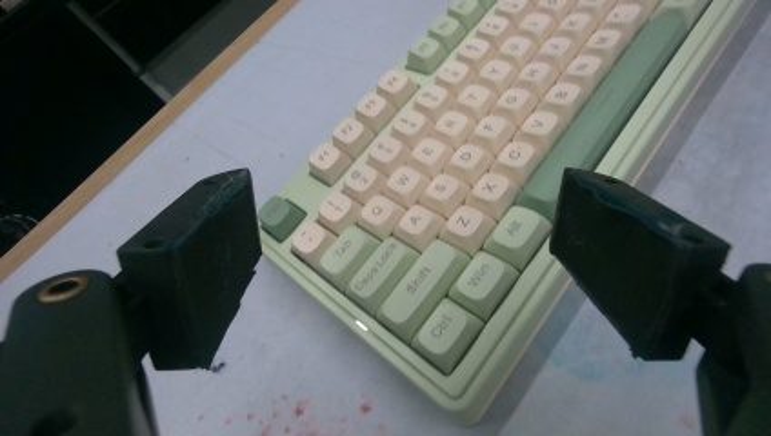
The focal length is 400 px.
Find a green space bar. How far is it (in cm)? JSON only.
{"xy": [590, 135], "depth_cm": 16.1}
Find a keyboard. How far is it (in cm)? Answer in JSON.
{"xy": [539, 86], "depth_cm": 18.5}
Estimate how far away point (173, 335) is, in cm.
7.2
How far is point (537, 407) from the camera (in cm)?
14.1
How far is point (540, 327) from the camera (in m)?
0.153
